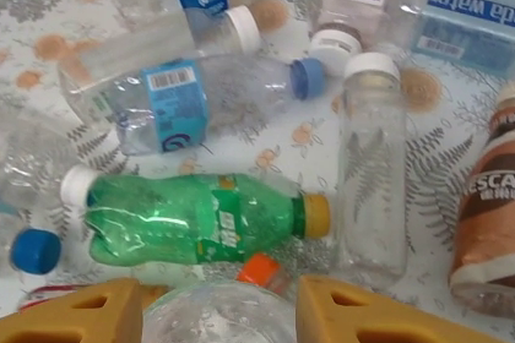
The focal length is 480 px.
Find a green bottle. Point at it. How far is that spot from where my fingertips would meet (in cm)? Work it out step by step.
Where the fingertips would meet: pixel (218, 301), depth ≈ 9.4 cm
Green bottle: pixel (185, 218), depth ≈ 30.8 cm
Forward = object depth - fingertip depth = 30.8 - 9.4 = 21.4 cm
Right of the fingertips ≈ -2.0 cm
Down from the fingertips ≈ 2.5 cm
Distance = sqrt(forward^2 + right^2 + down^2) = sqrt(21.4^2 + (-2.0)^2 + 2.5^2) = 21.6 cm
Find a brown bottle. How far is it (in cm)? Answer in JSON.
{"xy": [510, 223], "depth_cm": 27.3}
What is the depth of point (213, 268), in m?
0.342
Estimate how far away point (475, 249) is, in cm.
27.6
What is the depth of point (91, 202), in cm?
33.8
